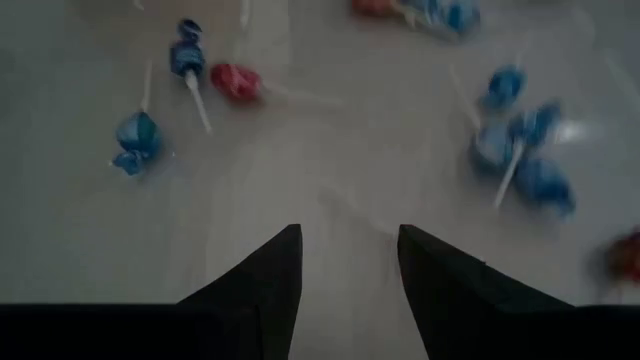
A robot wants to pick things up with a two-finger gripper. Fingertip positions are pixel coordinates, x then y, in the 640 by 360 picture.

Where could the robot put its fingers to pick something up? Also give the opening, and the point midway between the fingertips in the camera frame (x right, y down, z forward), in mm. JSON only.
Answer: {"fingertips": [[150, 104], [234, 35]], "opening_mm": 76, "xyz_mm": [-80, -73, 205]}

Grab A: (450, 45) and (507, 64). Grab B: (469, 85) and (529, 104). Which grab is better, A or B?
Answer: B

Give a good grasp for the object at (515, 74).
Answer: [[468, 83], [530, 105]]

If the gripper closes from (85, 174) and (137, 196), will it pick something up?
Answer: No

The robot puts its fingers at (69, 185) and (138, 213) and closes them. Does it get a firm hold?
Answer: No

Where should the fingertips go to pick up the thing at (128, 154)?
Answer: [[108, 139], [173, 161]]

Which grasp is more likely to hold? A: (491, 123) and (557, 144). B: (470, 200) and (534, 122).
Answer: A

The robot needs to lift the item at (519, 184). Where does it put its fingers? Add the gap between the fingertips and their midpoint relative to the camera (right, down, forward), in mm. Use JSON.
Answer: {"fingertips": [[439, 139], [574, 178]], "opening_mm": 78, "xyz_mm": [105, -13, 185]}

